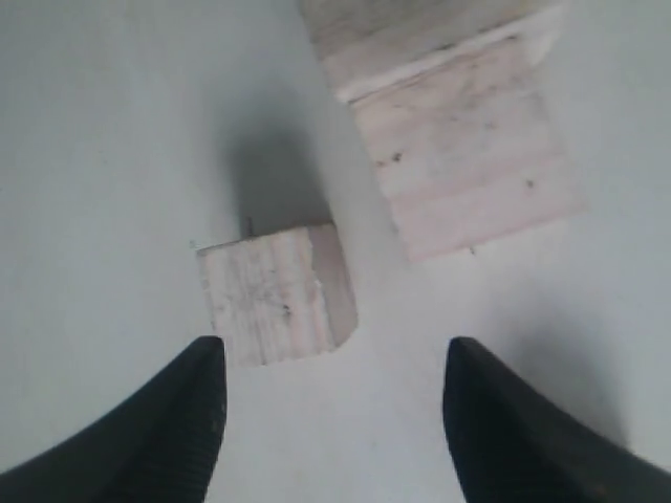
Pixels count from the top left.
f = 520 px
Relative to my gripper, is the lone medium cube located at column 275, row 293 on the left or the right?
Left
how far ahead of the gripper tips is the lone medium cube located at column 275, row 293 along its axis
0.079 meters
